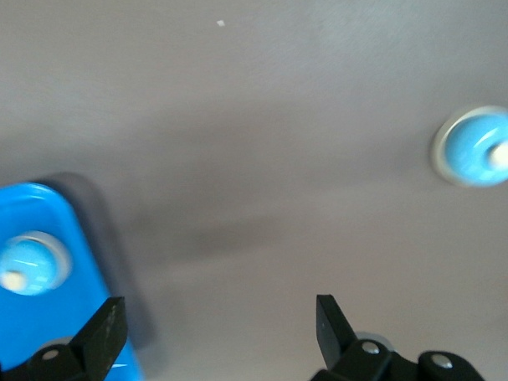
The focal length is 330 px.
> to get to the blue tray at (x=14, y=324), which way does the gripper go and how far on each axis
You'd move 25.3 centimetres left, 12.8 centimetres down and 20.0 centimetres forward.
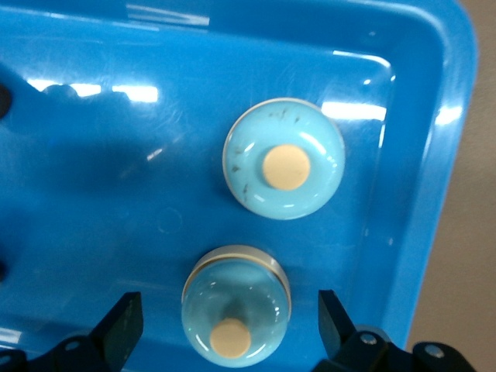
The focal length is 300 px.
> to get to the blue tray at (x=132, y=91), which way does the gripper go and how far on each axis
You'd move 5.6 centimetres left, 11.3 centimetres up and 2.1 centimetres forward.
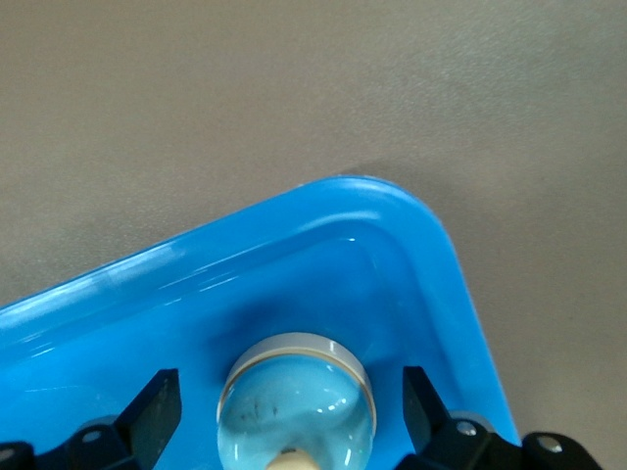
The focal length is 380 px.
> to get to the blue tray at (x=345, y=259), which way does the gripper go and how far on each axis
You'd move 2.3 centimetres right, 5.1 centimetres up and 0.5 centimetres back.
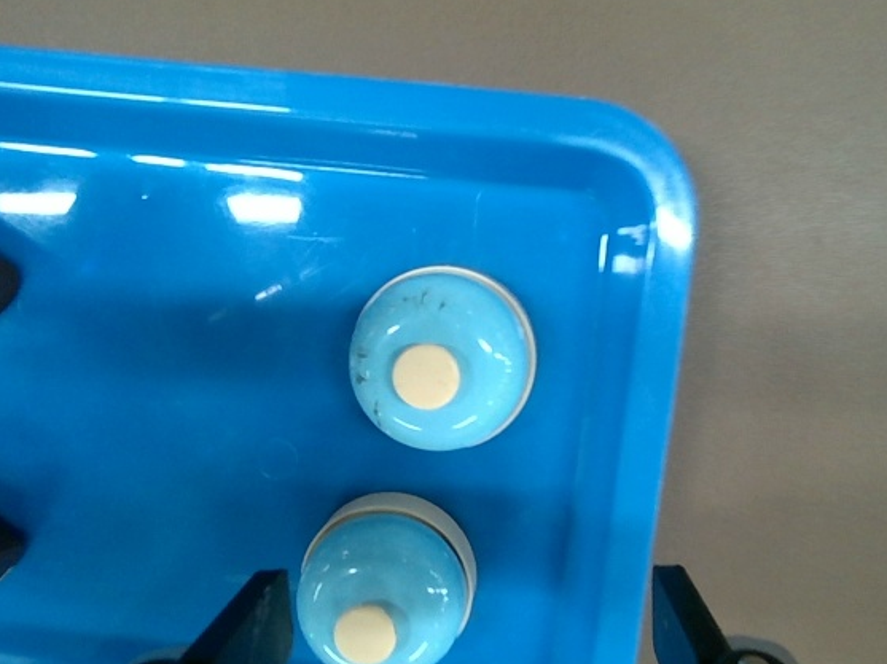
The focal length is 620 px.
> to get to the blue tray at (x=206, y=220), which way does the gripper go and how far on each axis
You'd move 10.0 centimetres left, 10.1 centimetres up and 7.3 centimetres forward.
